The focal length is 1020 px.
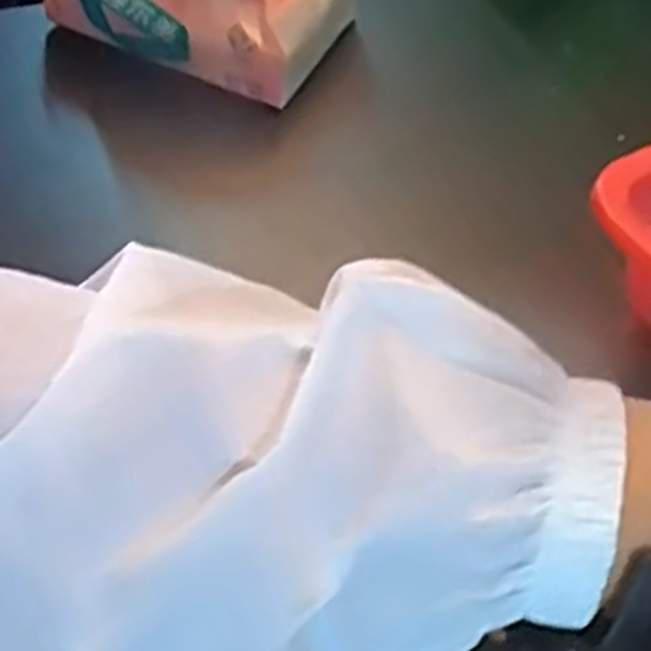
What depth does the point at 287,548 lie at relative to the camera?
22.6 cm

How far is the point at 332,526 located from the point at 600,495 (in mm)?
60

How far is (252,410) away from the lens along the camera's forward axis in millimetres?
230

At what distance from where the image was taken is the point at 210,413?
0.228m

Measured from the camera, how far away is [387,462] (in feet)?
0.762

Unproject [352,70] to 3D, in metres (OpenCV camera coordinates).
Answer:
(0.013, -0.130, 0.511)

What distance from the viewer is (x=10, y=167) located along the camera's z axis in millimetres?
476

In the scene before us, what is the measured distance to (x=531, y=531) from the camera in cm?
23.4

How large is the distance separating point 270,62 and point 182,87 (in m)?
0.050

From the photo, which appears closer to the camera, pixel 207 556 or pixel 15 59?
pixel 207 556

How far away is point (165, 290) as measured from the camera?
0.247m

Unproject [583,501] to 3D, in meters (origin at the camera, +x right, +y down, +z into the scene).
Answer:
(0.057, 0.038, 0.233)

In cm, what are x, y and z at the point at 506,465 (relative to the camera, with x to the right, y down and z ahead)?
(4.0, 3.0, 23.1)

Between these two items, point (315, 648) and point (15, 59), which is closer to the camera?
point (315, 648)

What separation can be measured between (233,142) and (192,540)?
0.286 metres

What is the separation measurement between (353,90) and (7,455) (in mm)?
330

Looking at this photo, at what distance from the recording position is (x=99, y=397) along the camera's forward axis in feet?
0.724

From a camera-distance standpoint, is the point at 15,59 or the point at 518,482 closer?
the point at 518,482

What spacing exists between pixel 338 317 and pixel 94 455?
0.205ft

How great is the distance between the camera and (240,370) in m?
0.230

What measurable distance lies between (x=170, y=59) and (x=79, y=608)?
0.321 meters
